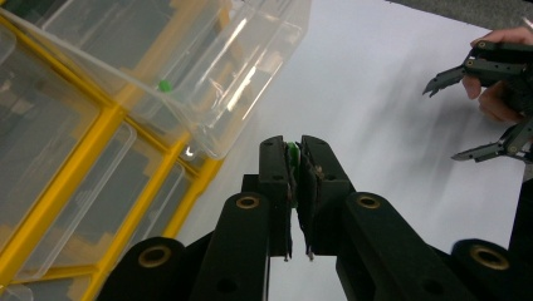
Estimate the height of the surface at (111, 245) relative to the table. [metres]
Approximately 0.119 meters

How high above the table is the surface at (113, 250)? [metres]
Approximately 0.118 meters

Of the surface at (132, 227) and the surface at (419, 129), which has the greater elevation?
The surface at (132, 227)

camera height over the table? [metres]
Approximately 0.370 meters

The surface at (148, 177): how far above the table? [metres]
Approximately 0.125 meters

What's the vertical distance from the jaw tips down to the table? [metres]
Approximately 0.260 meters

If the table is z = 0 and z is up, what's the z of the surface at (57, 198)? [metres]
Approximately 0.210 meters

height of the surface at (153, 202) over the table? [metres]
Approximately 0.106 meters

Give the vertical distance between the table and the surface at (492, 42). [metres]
Approximately 0.126 meters

